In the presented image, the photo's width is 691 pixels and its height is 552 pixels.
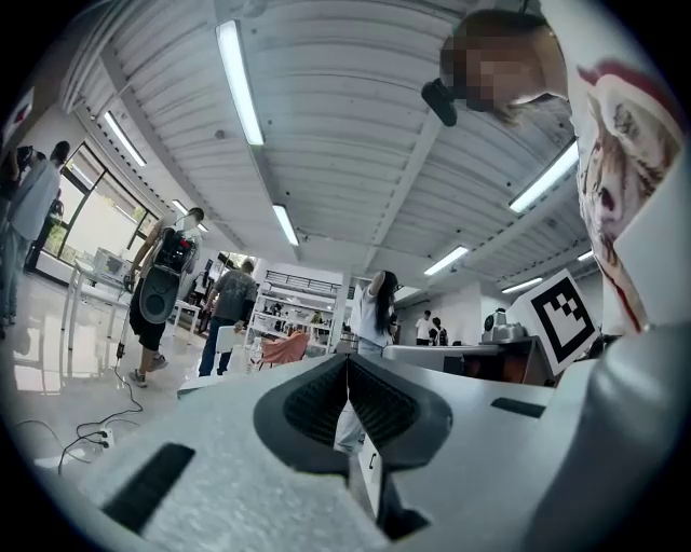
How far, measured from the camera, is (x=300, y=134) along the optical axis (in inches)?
58.66

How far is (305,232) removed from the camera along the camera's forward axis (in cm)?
345.6

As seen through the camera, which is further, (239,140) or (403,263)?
(403,263)

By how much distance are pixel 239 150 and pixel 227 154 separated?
10.04 inches

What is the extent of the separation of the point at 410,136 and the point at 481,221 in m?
1.832

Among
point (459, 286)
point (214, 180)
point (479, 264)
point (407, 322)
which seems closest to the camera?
point (214, 180)

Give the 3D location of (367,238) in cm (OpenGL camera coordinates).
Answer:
(46.1, 76.5, -335.0)

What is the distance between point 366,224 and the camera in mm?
2914

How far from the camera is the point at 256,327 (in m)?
3.531

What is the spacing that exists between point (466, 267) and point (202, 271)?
7.943 m

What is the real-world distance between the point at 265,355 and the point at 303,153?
2.967m

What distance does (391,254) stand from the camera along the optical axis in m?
3.745

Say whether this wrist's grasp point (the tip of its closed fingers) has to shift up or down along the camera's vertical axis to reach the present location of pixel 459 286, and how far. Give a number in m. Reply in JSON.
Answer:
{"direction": "down", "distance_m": 0.287}

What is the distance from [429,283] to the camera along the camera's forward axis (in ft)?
14.938

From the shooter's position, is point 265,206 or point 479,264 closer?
point 265,206

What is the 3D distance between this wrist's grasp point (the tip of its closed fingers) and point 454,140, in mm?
2172

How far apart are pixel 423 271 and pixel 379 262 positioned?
4.113ft

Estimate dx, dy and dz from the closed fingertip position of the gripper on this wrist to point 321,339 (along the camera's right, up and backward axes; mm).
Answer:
(-585, -1463, -3564)

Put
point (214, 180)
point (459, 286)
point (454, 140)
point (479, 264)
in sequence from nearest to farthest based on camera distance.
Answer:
1. point (454, 140)
2. point (214, 180)
3. point (479, 264)
4. point (459, 286)

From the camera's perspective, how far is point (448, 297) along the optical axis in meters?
4.666

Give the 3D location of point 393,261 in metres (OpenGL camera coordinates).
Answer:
(1.207, 0.346, -4.004)

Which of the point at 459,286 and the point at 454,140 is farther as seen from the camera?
the point at 459,286

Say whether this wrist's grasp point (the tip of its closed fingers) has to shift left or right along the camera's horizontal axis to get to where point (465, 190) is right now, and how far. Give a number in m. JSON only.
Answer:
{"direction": "right", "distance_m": 1.606}

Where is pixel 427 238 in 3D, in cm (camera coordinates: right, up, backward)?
(157.9, 70.7, -293.2)

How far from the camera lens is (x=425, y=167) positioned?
1.638 m

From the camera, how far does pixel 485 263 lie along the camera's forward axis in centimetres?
317.5

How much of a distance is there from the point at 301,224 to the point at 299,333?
213.7 cm
